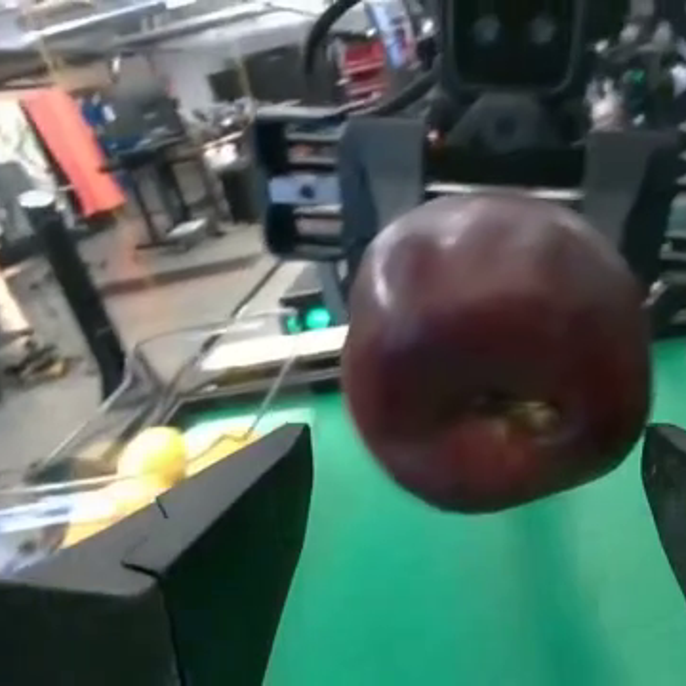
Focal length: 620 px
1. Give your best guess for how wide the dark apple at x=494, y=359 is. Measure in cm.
5.3 centimetres
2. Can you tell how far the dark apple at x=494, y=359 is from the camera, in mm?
100 millimetres
